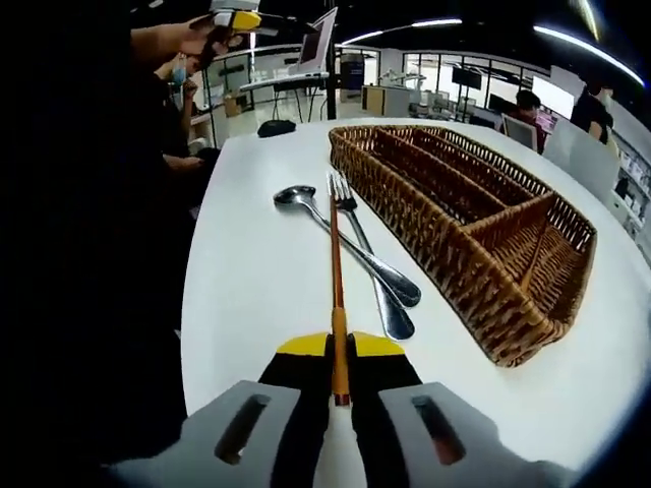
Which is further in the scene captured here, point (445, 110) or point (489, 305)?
point (445, 110)

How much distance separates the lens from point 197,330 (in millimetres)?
113

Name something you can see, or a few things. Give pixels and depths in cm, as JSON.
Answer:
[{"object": "white table", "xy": [249, 285], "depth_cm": 14.6}, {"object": "wooden-handled utensil", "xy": [334, 266], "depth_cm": 15.6}, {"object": "wicker tray", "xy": [478, 229], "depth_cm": 12.7}]

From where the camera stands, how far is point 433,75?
4045mm

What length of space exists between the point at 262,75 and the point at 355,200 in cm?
701.8

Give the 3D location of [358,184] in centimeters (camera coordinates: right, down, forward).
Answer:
(2.3, -6.0, 23.9)

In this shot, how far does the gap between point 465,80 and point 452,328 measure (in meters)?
4.510

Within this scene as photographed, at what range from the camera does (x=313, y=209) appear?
0.206m

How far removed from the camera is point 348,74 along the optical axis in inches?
195.10

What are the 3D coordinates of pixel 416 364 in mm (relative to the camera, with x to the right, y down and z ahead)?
(45, 73, 100)

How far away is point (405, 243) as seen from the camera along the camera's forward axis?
0.584ft

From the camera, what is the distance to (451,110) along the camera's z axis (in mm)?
4070

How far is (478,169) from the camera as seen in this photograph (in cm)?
24.4

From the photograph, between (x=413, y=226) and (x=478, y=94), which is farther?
(x=478, y=94)

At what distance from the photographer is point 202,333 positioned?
0.367 ft

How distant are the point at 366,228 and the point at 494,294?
12.6cm

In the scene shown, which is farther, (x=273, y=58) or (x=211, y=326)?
(x=273, y=58)

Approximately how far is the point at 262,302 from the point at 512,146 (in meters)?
0.907
